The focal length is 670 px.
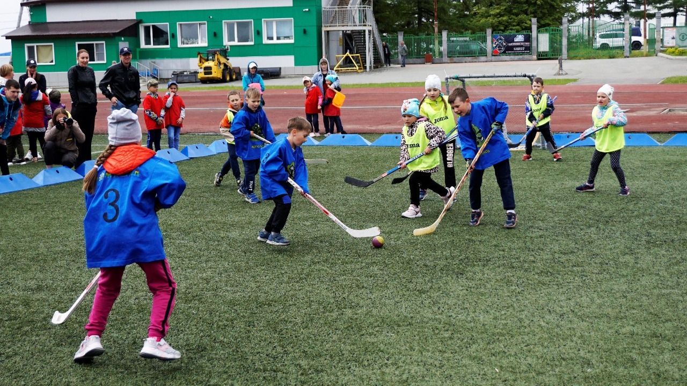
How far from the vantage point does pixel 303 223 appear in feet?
26.1

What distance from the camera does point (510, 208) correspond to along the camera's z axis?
24.2 ft

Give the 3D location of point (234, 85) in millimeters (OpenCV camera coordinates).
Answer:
(-5774, -5717, 35438)

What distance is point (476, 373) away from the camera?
3.98 metres

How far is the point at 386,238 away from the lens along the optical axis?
7.18 m

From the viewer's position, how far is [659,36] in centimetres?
4341

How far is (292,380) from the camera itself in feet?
13.1

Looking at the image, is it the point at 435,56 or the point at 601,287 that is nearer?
the point at 601,287

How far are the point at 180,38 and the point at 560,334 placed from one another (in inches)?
1571

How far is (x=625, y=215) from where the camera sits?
7.68 m

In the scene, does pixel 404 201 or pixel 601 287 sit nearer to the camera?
pixel 601 287

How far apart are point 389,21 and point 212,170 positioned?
42.1 metres

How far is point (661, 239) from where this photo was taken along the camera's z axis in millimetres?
6676

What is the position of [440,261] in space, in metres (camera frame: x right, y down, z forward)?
(0.91, 0.64, 6.23)

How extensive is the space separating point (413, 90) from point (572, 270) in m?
22.0

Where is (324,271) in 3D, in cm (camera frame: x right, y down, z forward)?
(-17, 71, 608)

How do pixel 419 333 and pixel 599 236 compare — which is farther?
pixel 599 236

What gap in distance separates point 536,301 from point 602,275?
2.94 feet

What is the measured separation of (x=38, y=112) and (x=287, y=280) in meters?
9.01

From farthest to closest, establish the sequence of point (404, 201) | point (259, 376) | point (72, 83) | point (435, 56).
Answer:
point (435, 56) → point (72, 83) → point (404, 201) → point (259, 376)

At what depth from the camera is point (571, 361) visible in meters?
4.10

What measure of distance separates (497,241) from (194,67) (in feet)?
121

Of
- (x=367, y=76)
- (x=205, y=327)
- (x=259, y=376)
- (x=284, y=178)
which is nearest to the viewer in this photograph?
(x=259, y=376)
